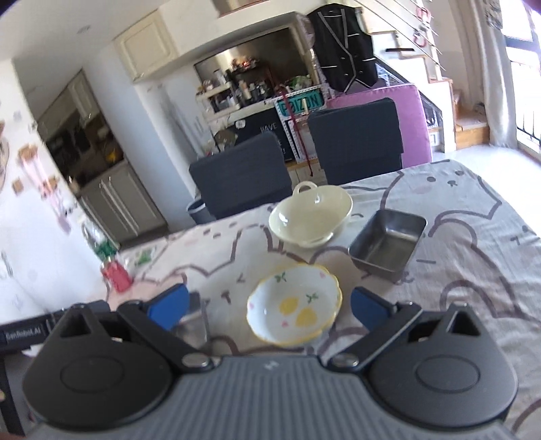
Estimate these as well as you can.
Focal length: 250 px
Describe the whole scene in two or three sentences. A robot gripper's dark rounded fingers reach over a table covered with a grey, leaf-patterned cloth, where several bowls and containers sit. Dark chairs and a pink one stand around the table. Behind them are a kitchen area, a staircase and a bright window with a curtain.
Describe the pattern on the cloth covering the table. It has leafy branches and curving shapes on a pale grey background.
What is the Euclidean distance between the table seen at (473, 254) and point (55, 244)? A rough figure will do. 158 centimetres
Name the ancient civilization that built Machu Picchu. The Inca
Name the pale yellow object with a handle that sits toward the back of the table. A bowl
